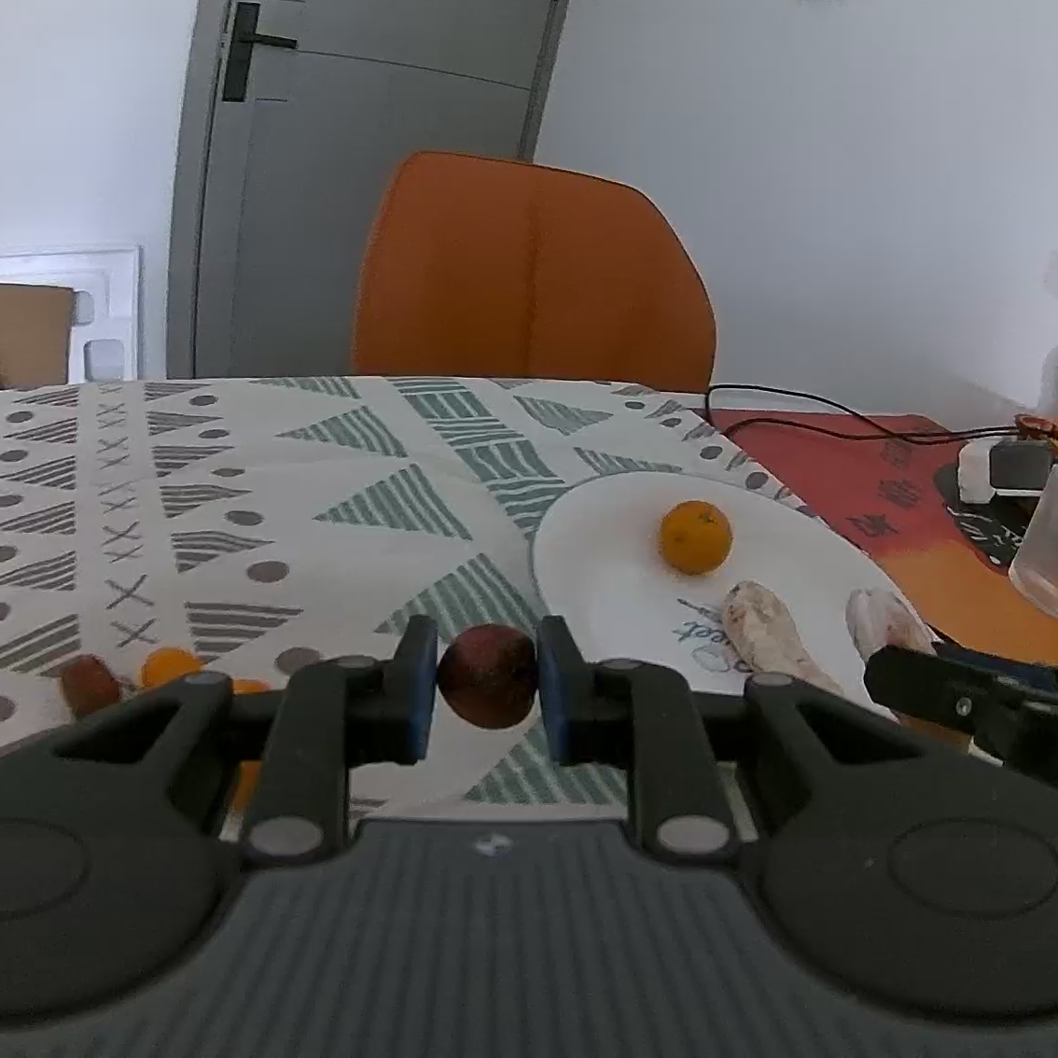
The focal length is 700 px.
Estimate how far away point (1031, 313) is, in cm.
64.6
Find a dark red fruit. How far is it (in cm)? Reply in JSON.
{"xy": [488, 673], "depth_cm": 13.0}
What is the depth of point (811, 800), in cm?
6.2
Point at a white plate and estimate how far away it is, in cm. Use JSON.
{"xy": [591, 555], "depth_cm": 32.8}
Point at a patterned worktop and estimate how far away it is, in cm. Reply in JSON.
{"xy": [144, 499], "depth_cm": 31.8}
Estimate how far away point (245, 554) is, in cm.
29.5
